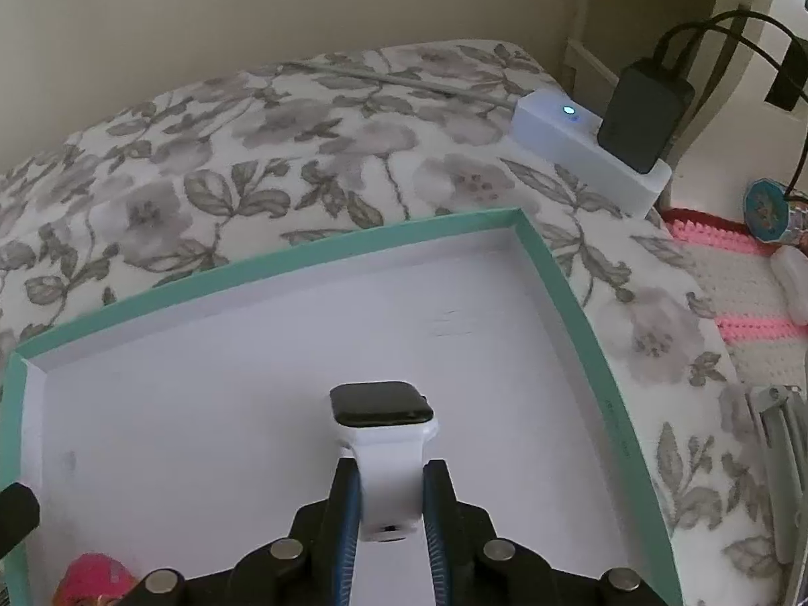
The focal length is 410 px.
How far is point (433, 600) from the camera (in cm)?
14.3
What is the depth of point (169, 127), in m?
0.278
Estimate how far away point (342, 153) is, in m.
0.244
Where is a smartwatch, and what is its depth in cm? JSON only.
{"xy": [384, 423], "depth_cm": 11.6}
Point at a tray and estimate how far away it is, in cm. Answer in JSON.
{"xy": [178, 399], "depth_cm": 17.9}
